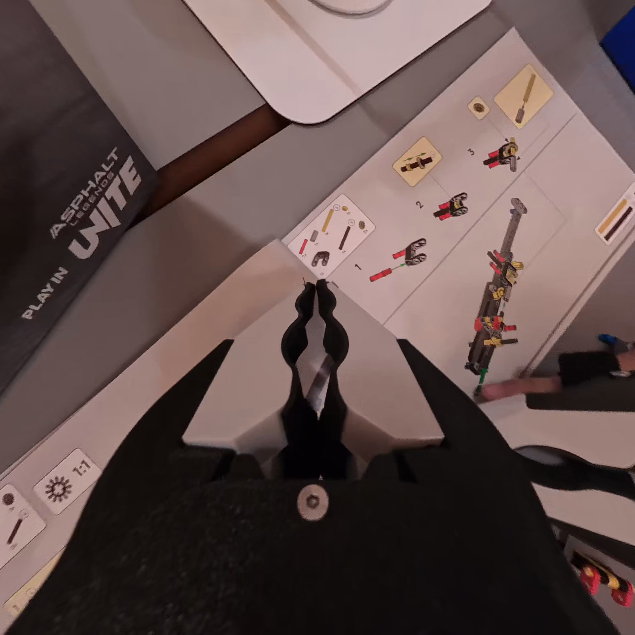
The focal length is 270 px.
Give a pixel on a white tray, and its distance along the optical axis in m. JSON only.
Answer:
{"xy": [326, 51], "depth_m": 0.188}

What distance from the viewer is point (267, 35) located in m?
0.181

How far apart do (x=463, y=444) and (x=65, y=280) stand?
0.189 m

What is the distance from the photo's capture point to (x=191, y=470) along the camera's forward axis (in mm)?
58

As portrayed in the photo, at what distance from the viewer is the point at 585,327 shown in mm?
211

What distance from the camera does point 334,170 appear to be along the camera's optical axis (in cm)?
18.5

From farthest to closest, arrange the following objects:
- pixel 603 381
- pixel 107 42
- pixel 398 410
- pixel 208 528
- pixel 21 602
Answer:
pixel 107 42, pixel 21 602, pixel 603 381, pixel 398 410, pixel 208 528

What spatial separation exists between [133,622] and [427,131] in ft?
0.863

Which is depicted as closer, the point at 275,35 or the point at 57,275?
the point at 57,275

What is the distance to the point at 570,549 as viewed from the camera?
0.187 metres

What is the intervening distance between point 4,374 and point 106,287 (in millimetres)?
63

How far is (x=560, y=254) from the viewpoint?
8.21 inches

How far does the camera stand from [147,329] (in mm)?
158

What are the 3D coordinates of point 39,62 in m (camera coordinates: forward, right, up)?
(0.085, -0.088, 0.081)

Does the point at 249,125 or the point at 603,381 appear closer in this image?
the point at 603,381

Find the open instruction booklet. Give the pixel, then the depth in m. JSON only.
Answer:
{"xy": [446, 292], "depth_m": 0.189}

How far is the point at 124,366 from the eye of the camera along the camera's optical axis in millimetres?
154

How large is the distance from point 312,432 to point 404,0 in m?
0.318

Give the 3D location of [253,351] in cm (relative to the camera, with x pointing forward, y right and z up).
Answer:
(9.1, -2.2, -1.2)
